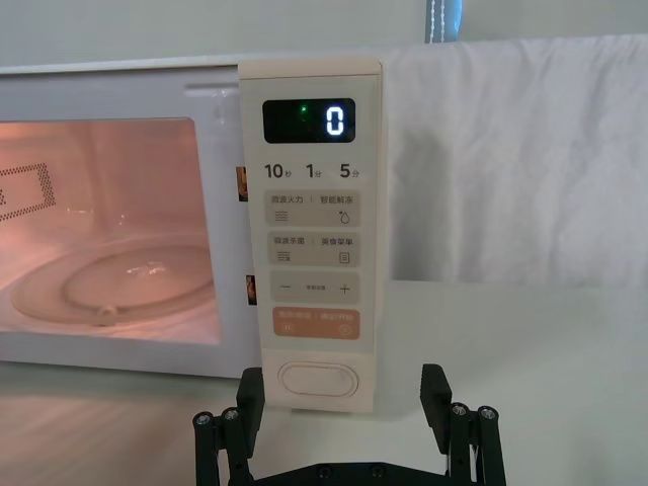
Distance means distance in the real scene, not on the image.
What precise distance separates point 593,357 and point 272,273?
32.0cm

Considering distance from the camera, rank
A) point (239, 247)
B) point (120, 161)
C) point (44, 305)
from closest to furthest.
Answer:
point (239, 247) < point (44, 305) < point (120, 161)

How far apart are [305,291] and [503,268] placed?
443 mm

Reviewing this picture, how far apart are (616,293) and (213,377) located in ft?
1.587

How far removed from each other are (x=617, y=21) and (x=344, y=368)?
2.450 feet

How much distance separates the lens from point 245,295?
0.885ft

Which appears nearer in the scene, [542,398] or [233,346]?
[233,346]

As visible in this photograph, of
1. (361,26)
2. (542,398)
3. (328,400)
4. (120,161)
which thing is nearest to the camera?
(328,400)

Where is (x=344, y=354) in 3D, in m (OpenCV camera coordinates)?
(0.015, 0.075, 0.274)

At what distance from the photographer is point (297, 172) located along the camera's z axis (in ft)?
0.772

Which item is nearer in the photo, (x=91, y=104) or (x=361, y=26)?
(x=91, y=104)

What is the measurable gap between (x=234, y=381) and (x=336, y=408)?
0.100m

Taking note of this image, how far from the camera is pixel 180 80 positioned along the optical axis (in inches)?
8.91

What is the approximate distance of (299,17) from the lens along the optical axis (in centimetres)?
72.1

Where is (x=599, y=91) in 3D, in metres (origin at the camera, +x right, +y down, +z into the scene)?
(0.349, -0.194, 0.498)

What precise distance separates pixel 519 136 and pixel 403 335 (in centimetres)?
32.3

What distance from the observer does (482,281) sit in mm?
612

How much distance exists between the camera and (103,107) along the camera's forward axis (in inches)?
9.35

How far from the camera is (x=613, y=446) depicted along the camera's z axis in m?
0.278

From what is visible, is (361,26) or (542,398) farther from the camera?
(361,26)

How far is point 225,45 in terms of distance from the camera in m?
0.759

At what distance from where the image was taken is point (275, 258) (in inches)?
10.07

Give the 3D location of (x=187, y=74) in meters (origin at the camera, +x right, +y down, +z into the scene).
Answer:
(-0.077, -0.097, 0.225)
